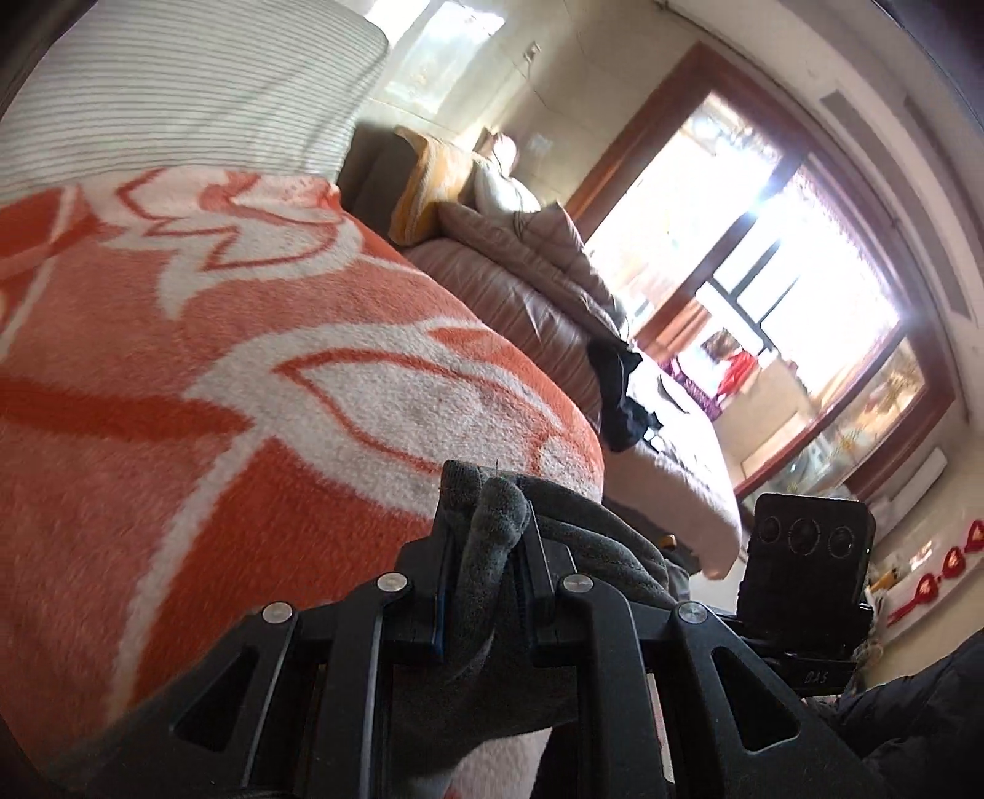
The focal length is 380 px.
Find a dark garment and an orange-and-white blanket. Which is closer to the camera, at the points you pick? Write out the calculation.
Dark garment: at (626, 420), depth ≈ 107.9 cm
Orange-and-white blanket: at (237, 395), depth ≈ 25.3 cm
Compare the depths: 25.3 < 107.9
Closer to the camera: orange-and-white blanket
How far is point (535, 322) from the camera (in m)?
0.996
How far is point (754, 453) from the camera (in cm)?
305.5
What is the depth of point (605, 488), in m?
1.197
